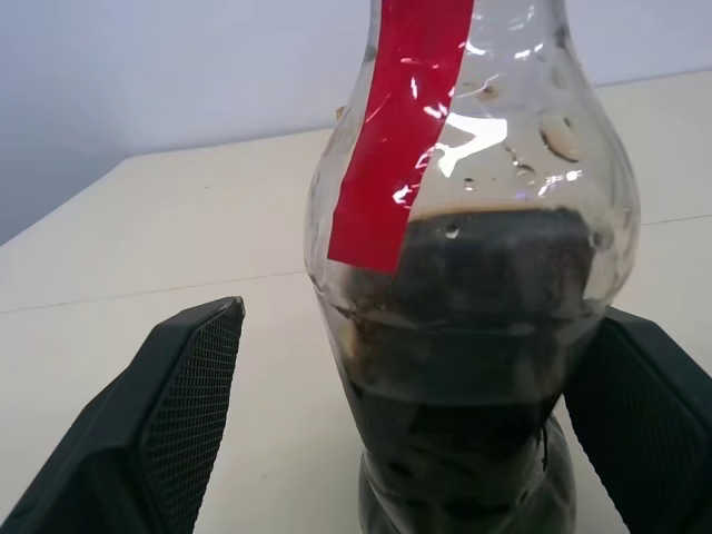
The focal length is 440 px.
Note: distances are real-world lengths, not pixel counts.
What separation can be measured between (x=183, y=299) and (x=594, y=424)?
241 mm

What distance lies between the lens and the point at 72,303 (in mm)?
289

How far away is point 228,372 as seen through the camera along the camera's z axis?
0.297 ft

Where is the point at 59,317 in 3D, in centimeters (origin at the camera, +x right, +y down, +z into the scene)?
(-18.9, 3.0, 27.5)

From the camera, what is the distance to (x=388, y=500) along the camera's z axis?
0.09 meters

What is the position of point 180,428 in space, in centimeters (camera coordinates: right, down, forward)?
(-2.7, 2.4, 6.6)

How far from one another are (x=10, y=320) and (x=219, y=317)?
0.920 ft

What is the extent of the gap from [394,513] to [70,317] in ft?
0.86

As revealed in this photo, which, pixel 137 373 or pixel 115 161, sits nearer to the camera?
pixel 137 373

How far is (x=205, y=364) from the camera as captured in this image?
0.252ft

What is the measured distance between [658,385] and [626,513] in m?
0.02

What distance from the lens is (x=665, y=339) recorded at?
0.07 metres

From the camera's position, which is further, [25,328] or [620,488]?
[25,328]

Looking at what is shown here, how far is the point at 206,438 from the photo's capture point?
0.08 metres

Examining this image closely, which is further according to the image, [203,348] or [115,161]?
[115,161]

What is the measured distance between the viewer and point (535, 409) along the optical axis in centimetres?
7.2

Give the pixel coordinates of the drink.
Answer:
[468, 334]

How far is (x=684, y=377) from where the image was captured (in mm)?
63
